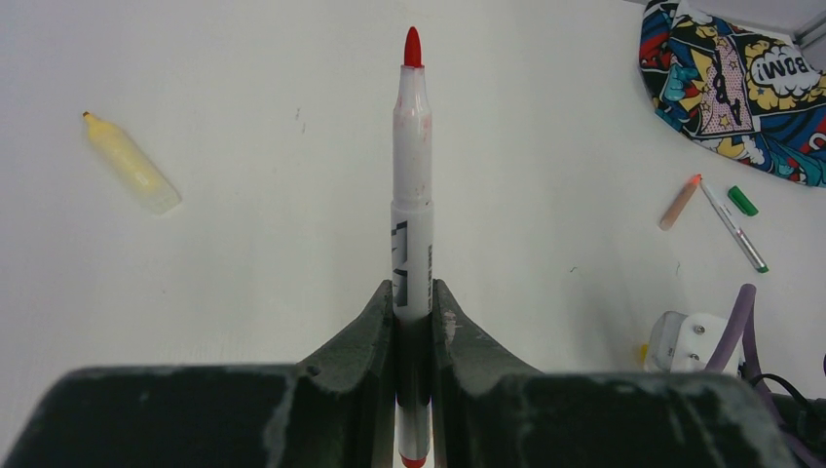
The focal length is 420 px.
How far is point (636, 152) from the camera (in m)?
0.50
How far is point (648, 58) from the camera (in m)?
0.55
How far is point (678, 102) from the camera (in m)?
0.50
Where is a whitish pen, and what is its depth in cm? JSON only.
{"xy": [412, 175], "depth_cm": 8.8}
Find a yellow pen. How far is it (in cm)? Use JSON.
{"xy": [128, 164], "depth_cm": 32.7}
